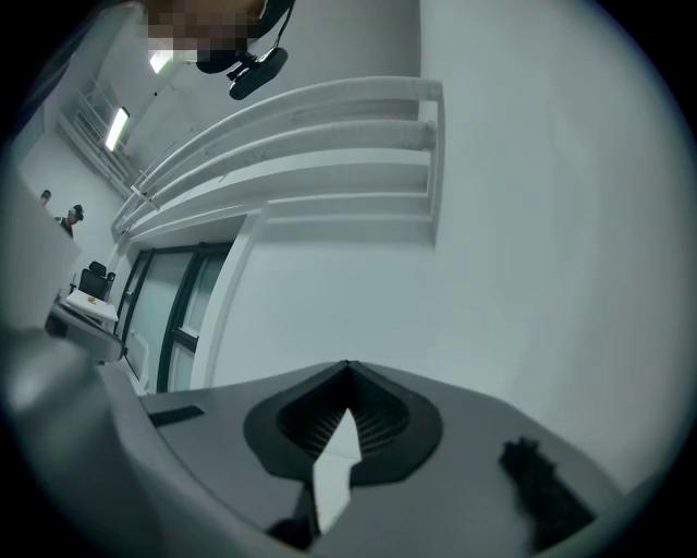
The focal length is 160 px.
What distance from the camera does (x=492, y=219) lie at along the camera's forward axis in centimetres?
28.9

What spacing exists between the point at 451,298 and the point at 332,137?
868 mm

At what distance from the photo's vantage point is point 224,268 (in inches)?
29.16

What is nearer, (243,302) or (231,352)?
(231,352)

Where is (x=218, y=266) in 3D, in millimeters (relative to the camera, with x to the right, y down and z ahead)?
(-1151, -101, 1203)

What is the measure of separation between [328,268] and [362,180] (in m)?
0.575

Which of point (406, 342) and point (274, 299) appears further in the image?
point (274, 299)

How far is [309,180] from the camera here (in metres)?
0.893

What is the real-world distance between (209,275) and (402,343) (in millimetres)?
1582

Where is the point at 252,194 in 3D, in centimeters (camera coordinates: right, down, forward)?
(-70.8, -59.9, 100.3)

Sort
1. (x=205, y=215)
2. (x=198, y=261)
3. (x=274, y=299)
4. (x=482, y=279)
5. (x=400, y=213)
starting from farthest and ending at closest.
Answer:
(x=198, y=261) → (x=205, y=215) → (x=400, y=213) → (x=274, y=299) → (x=482, y=279)

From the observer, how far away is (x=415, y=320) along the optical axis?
1.839 feet

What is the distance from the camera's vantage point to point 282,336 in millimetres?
601

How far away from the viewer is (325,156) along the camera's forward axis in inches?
32.54

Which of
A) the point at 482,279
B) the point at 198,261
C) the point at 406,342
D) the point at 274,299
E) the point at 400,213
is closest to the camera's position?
the point at 482,279

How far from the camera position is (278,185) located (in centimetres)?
93.6

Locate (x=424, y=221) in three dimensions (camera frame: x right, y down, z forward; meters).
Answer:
(0.356, -0.274, 0.739)

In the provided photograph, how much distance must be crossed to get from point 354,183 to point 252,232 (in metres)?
0.649

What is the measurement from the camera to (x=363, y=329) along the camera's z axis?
0.574 meters

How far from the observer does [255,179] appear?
888 millimetres

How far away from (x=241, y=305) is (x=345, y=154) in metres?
0.974

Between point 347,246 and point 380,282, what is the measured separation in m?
0.225

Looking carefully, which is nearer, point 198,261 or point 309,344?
point 309,344
